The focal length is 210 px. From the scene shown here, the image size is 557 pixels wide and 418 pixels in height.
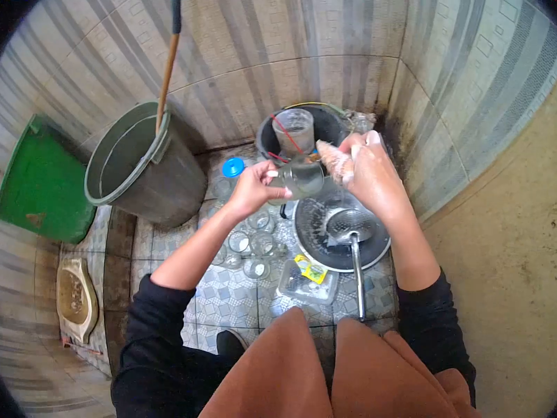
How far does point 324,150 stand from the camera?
0.313m

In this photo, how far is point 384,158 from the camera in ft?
0.793

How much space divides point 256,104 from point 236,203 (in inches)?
21.14

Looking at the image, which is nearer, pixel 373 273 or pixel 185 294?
pixel 185 294

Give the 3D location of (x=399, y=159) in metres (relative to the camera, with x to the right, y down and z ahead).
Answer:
(0.449, -0.189, 0.694)

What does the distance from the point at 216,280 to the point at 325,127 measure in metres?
0.760

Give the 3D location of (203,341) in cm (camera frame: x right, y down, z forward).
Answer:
(-28.8, 49.2, 65.3)

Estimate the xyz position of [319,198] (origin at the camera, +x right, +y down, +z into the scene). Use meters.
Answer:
(0.146, -0.039, 0.755)

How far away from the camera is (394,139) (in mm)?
701

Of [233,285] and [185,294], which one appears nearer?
[185,294]

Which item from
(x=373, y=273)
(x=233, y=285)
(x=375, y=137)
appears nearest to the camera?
(x=375, y=137)

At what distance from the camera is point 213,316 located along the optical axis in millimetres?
688

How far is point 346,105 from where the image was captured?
0.723 meters

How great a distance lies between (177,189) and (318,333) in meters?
0.668

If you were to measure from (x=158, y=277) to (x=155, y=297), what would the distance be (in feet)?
0.111

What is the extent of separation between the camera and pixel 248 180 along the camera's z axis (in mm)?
347

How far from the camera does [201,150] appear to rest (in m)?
0.914

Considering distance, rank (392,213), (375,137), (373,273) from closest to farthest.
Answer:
(392,213)
(375,137)
(373,273)

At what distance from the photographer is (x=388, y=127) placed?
740 millimetres

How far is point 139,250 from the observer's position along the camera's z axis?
869mm

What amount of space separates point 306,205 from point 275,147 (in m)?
0.294

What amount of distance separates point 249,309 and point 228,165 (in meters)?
0.514
